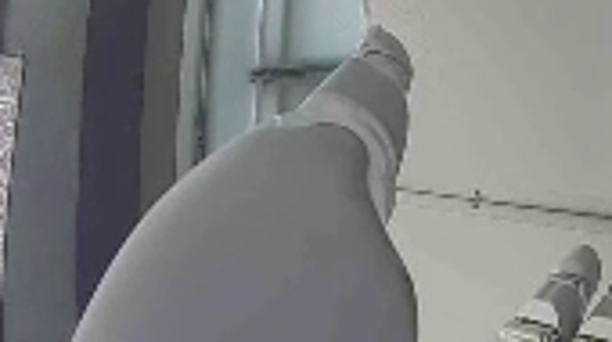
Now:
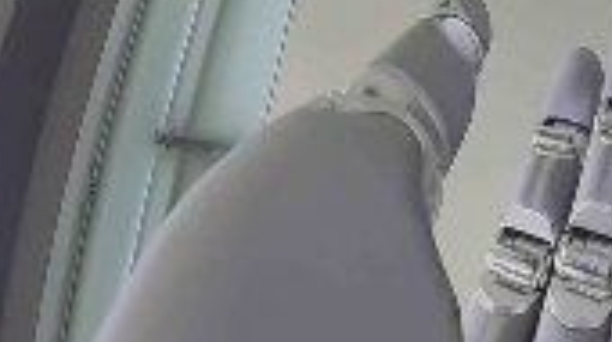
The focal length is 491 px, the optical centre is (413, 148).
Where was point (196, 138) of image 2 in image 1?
[291, 67]
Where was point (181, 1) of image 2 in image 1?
out of view
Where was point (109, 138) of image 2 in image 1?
[208, 90]
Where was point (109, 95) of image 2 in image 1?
[200, 48]
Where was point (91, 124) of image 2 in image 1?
[187, 82]
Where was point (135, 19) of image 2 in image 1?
out of view
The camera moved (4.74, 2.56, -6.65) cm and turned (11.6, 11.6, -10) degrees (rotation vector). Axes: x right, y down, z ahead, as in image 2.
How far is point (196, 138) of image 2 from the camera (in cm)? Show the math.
Match in image 1: (291, 67)
Lens distortion: too large to triangulate
Depth: about 160.5 cm
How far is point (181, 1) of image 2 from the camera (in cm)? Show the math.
Match in image 1: out of view, so can't triangulate
Depth: about 165.8 cm
